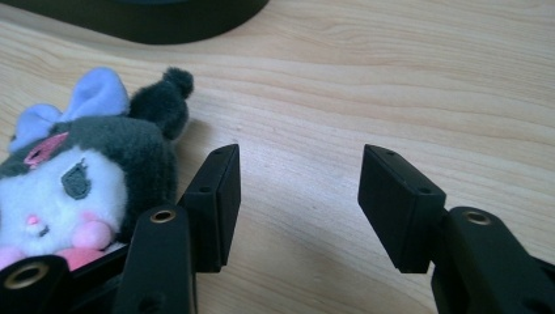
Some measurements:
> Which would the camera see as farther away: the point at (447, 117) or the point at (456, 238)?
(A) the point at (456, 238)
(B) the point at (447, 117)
(B) the point at (447, 117)
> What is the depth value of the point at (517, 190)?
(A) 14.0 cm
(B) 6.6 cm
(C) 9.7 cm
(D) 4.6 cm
(A) 14.0 cm
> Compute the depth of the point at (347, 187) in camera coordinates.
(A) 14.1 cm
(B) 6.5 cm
(A) 14.1 cm
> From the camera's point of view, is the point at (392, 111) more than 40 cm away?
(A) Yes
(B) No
(B) No
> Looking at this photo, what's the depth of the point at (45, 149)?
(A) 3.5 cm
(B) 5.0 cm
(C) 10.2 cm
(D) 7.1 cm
(C) 10.2 cm
